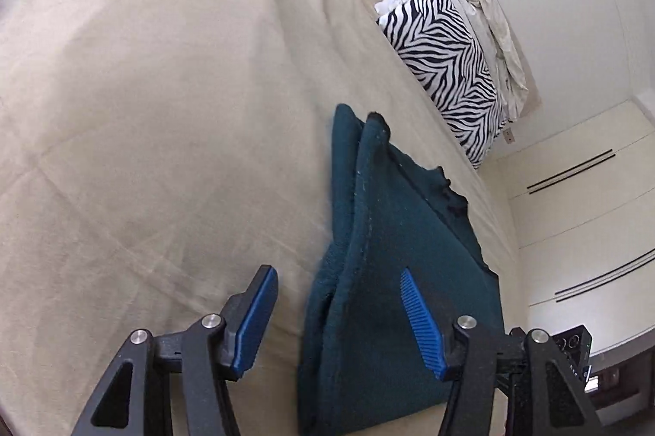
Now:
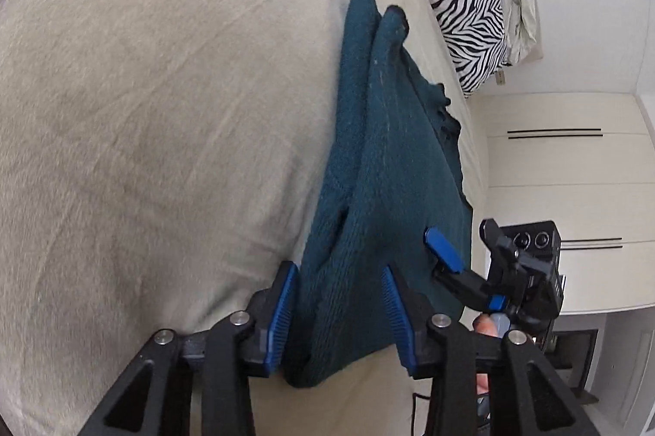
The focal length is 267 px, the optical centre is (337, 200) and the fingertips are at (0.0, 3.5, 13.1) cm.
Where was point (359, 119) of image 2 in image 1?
[348, 224]
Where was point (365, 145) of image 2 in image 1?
[349, 245]
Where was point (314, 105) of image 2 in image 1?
[311, 218]
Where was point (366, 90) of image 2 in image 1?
[353, 198]
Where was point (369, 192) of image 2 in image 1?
[349, 284]
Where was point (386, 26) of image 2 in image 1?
[368, 134]
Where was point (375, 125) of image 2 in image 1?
[358, 228]
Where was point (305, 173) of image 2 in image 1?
[308, 271]
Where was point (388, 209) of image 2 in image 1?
[378, 294]
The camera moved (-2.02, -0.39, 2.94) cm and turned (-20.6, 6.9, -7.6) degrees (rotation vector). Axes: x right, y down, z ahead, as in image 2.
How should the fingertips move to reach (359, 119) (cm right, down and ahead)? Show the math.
Match in image 1: (348, 224)
Lens distortion: small
With the camera's turn undone = (348, 224) rotated by (20.6, -6.9, 7.6) degrees = (319, 125)
Parallax in x = 319 − 359 = -40 px
Pixels from centre = 319 − 337 = -18 px
Depth = (focal length × move right − pixels from centre × move ahead) / parallax = (267 × (-2.02) − (-18) × 2.94) / (-40) = (-539.34 − (-52.92)) / (-40) = -486.42 / (-40) = 12.2 cm
Right of the camera = (x − centre x) × depth / focal length = (359 − 337) × 12.2 / 267 = 1.0 cm
Down from the camera = (y − centre y) × depth / focal length = (119 − 200) × 12.2 / 267 = -3.7 cm
From the fingertips = (right, down, depth) − fingertips = (1.0, -3.7, 12.2) − (0.0, 3.5, 13.1) = (1.0, -7.2, -0.9) cm
Between the fingers? no
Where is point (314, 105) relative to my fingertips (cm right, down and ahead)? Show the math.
Match in image 1: (311, 218)
Lens distortion: small
With the camera's turn undone = (311, 218) rotated by (20.6, -6.9, 7.6) degrees = (280, 113)
Parallax in x = 280 − 314 = -34 px
Pixels from centre = 280 − 337 = -57 px
Depth = (focal length × move right − pixels from centre × move ahead) / parallax = (267 × (-2.02) − (-57) × 2.94) / (-34) = (-539.34 − (-167.58)) / (-34) = -371.76 / (-34) = 10.9 cm
Right of the camera ≈ -1.0 cm
Down from the camera ≈ -4.1 cm
From the fingertips = (right, down, depth) − fingertips = (-1.0, -4.1, 10.9) − (0.0, 3.5, 13.1) = (-1.0, -7.6, -2.2) cm
Between the fingers? no
